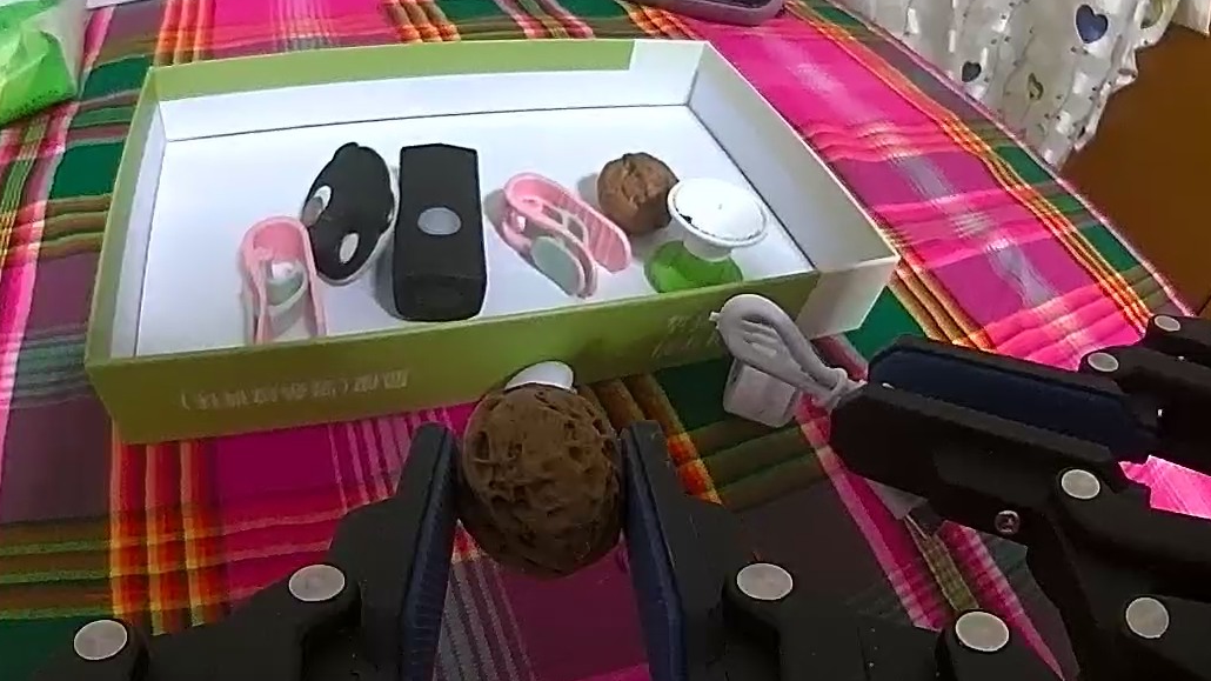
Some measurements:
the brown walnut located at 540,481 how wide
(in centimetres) 2.4 cm.
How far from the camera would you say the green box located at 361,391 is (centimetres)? 17.9 cm.
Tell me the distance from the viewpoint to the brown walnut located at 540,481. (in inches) 4.1 in.
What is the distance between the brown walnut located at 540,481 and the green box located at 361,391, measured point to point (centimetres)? 8.8 cm.
